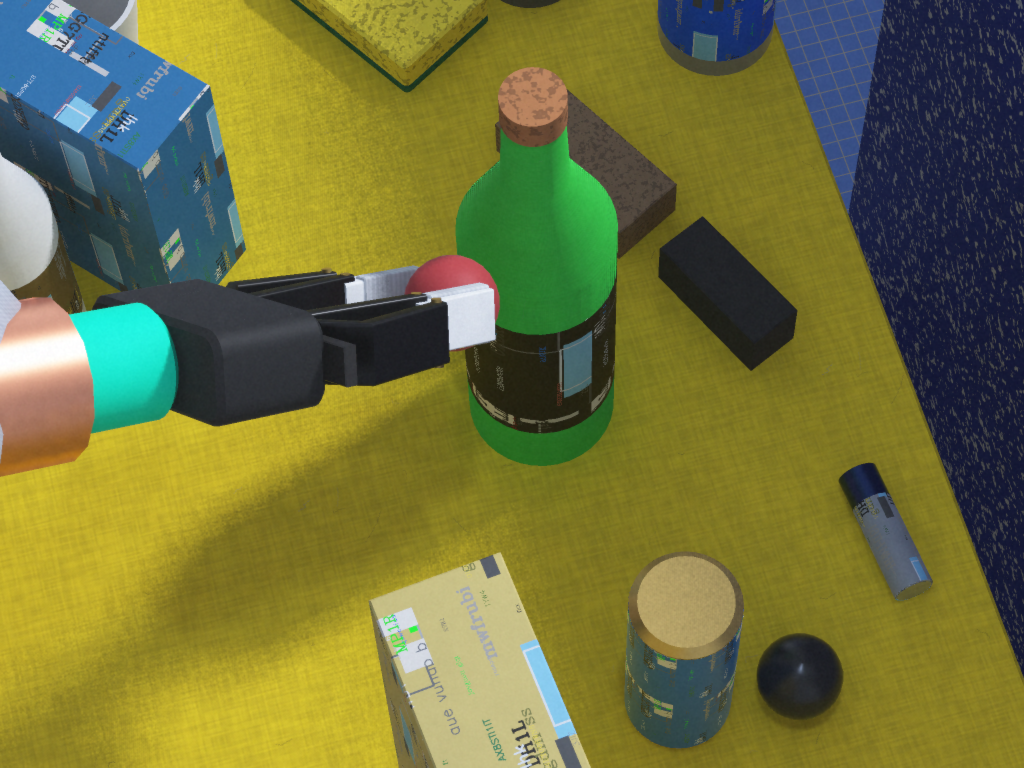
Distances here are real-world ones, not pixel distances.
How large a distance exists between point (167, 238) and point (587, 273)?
0.25 meters

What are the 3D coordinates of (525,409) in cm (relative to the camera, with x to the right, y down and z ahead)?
(0.7, 1.3, 141.2)

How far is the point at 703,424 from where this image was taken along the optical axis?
1480 mm

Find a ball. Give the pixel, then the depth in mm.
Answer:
[799,676], 1373 mm

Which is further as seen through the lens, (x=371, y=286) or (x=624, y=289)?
(x=624, y=289)

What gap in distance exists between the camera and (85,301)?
4.986ft

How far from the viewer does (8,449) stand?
110.3 centimetres

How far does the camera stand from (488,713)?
3.632ft

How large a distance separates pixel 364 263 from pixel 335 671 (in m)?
0.23

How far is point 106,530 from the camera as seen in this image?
146.1 centimetres

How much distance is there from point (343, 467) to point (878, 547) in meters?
0.28

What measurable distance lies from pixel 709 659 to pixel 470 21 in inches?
17.60

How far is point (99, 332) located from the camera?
1.13m

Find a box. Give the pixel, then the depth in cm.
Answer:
[727, 293], 147.6 cm

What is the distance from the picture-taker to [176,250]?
1449mm

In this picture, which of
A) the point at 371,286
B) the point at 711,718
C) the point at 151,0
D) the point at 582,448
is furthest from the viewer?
the point at 151,0

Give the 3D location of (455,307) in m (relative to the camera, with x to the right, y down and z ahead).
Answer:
(-0.024, -0.033, 1.215)

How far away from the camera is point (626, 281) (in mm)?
1518

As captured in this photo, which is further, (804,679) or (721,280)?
(721,280)
